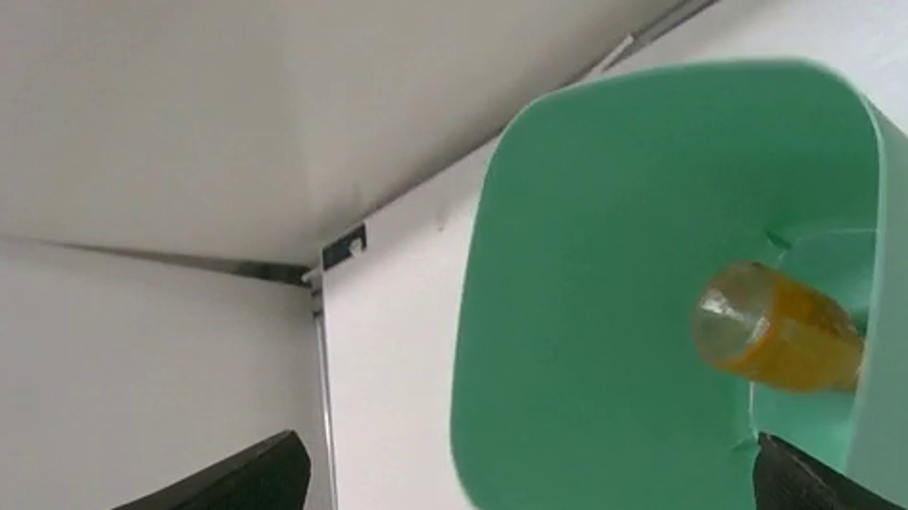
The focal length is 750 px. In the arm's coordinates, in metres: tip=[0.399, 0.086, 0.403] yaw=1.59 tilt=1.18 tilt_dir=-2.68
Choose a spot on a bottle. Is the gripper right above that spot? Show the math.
Bottle: at (766, 330)
Going straight down, the gripper lands at: (879, 445)
Gap right in the picture ≈ -0.090 m
Gap up in the picture ≈ 0.059 m
Picture right, in the arm's axes = (cos(yaw), sin(yaw)) = (cos(1.59), sin(1.59)) = (-0.019, 1.000)
Picture up, in the arm's axes = (-sin(yaw), cos(yaw)) = (-1.000, -0.019)
Move = gap right * picture right + gap up * picture up = -0.090 * (-0.019, 1.000) + 0.059 * (-1.000, -0.019) = (-0.057, -0.091) m
New position = tip + move = (0.399, 0.086) + (-0.057, -0.091) = (0.342, -0.005) m
Distance to move = sqrt((-0.057)^2 + (-0.091)^2) = 0.107 m
Lined up (within 0.02 m)? 0.107 >= 0.02, so no
